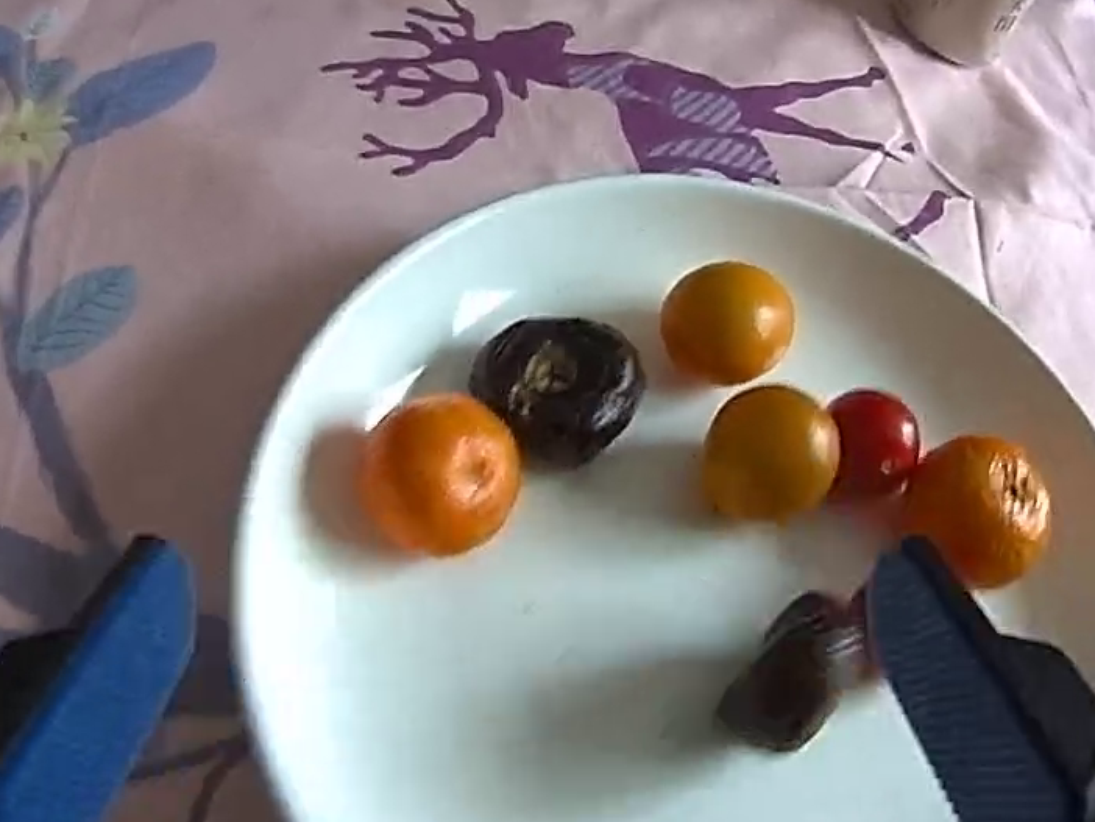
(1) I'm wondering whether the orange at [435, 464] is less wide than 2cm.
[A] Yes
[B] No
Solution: B
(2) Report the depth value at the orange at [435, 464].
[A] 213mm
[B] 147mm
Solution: A
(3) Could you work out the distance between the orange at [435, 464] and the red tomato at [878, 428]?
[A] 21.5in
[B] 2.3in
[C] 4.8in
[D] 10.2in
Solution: C
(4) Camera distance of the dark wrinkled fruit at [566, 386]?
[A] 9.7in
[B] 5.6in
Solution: A
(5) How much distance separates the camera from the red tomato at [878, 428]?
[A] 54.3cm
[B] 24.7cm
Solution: B
